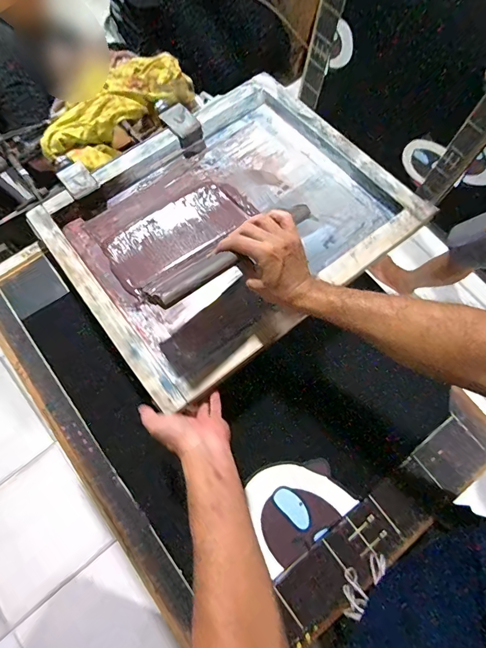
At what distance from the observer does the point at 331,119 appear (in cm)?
163.4

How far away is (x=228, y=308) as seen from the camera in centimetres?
60.9

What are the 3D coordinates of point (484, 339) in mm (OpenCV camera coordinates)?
(228, 15, 347)

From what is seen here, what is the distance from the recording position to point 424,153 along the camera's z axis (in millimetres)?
1371

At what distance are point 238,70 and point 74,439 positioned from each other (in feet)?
5.960

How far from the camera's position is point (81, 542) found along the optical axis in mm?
1314

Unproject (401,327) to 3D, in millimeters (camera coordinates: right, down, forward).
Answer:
(175, 4, 406)

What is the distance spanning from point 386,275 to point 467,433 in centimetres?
95.9

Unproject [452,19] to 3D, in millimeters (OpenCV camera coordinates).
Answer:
(688, -999, 1205)

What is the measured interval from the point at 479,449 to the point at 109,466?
615mm

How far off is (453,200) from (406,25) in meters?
0.630

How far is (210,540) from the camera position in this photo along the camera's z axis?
0.358 meters

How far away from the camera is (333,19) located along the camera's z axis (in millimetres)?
1347

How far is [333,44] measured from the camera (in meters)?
1.415

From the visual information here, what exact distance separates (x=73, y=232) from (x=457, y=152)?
4.248ft

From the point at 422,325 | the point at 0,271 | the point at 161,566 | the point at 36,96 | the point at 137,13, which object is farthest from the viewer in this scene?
the point at 137,13

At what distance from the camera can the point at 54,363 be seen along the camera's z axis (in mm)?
648

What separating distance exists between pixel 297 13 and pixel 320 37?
1.103 ft

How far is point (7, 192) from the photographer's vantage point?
3.575ft

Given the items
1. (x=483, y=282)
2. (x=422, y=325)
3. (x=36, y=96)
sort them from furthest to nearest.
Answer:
(x=483, y=282)
(x=36, y=96)
(x=422, y=325)

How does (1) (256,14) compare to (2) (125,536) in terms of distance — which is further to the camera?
(1) (256,14)

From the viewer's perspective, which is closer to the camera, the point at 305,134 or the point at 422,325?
the point at 422,325
